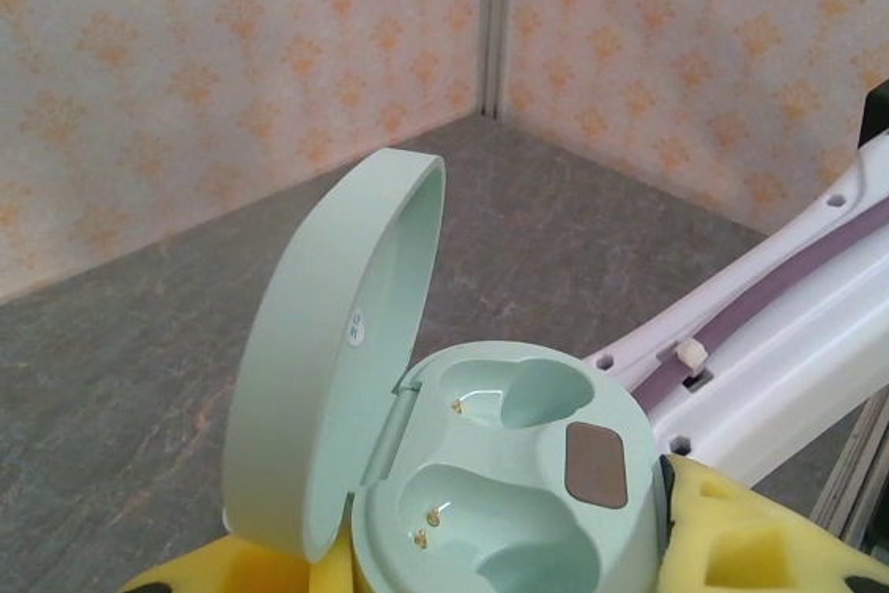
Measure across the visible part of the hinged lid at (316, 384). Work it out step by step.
Physical size: about 4.9 cm
Edge pixels: (261, 541), (399, 150)
Size in pixels = sqrt((399 - 261)^2 + (541 - 150)^2) = 415 px
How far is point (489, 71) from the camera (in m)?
1.038
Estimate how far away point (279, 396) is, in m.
0.057
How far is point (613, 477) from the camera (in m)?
0.083
